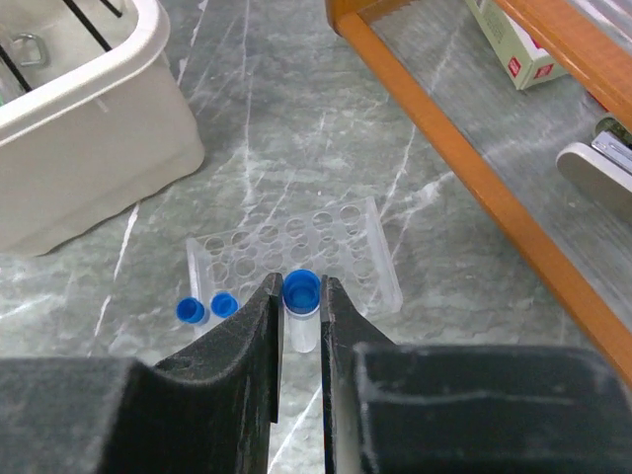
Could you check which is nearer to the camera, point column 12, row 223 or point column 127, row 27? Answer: Point column 12, row 223
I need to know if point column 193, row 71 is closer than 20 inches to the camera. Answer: Yes
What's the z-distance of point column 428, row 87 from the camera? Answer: About 13.9 inches
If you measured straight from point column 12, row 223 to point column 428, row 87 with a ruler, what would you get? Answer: About 12.7 inches
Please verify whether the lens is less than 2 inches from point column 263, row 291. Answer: No
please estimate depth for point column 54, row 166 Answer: About 10.0 inches
